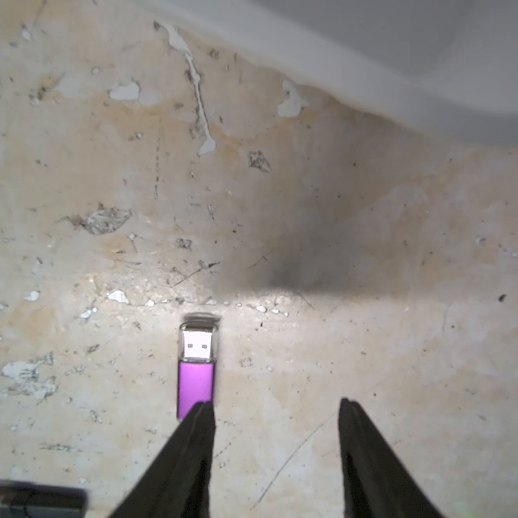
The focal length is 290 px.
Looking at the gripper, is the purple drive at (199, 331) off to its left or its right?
left
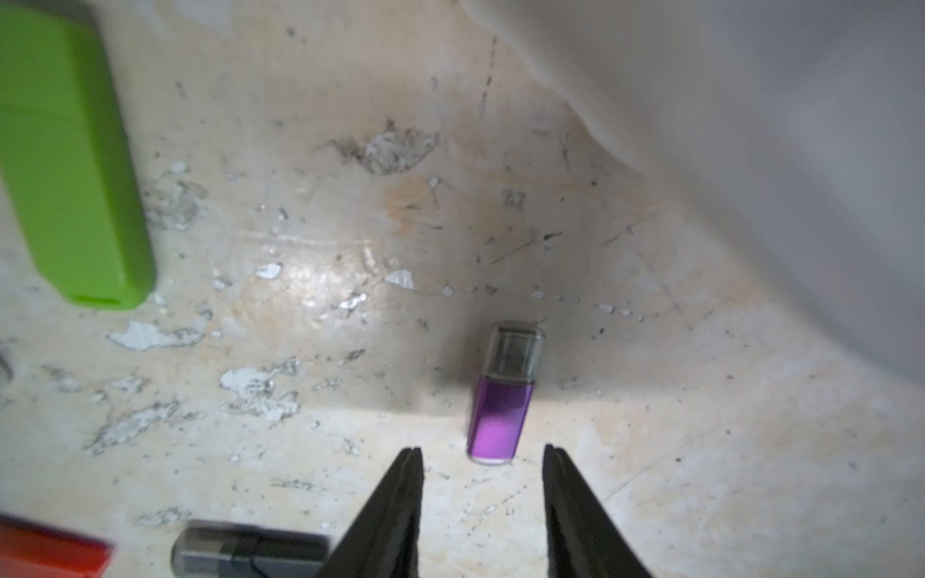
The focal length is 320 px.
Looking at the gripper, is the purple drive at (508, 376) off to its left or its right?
right
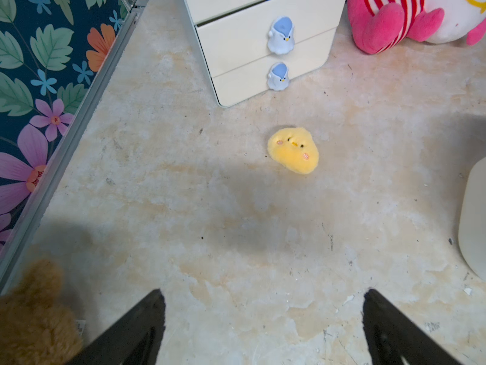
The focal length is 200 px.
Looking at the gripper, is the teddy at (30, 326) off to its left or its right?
left
